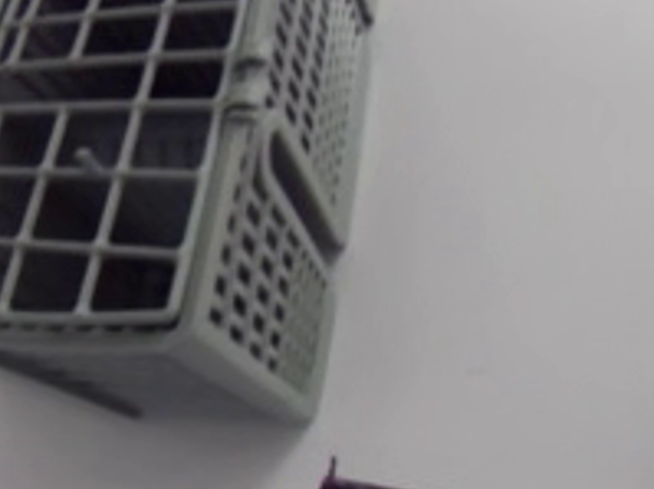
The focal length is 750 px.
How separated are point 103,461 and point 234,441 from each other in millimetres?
51

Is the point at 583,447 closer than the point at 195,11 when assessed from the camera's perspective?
No

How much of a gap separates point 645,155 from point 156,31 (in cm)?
18.0

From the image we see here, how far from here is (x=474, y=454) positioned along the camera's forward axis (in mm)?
231

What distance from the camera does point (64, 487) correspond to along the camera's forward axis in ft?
0.835

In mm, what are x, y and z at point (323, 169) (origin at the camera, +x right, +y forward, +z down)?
(-1, 232, -23)

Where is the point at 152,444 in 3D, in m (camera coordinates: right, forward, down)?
(-0.061, 0.254, 0.072)

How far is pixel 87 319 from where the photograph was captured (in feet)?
0.464

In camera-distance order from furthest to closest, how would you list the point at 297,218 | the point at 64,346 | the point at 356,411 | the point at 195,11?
the point at 356,411 → the point at 297,218 → the point at 195,11 → the point at 64,346

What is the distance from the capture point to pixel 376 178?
275 millimetres

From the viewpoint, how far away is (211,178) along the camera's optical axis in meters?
0.150

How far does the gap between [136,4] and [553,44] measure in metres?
0.173

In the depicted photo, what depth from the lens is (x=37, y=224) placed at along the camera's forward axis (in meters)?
0.153

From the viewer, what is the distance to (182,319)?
0.464 feet

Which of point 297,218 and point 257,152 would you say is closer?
point 257,152

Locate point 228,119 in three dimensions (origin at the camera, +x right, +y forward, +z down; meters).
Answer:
(-0.020, 0.156, -0.026)

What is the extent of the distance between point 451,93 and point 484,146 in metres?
0.026

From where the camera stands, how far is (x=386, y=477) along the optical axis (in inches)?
9.21

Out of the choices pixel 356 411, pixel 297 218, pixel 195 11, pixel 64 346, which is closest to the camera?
pixel 64 346

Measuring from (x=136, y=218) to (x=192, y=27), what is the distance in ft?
0.157

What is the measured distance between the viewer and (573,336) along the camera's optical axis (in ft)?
0.783

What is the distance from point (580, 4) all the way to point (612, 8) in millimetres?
14

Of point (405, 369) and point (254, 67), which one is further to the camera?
point (405, 369)
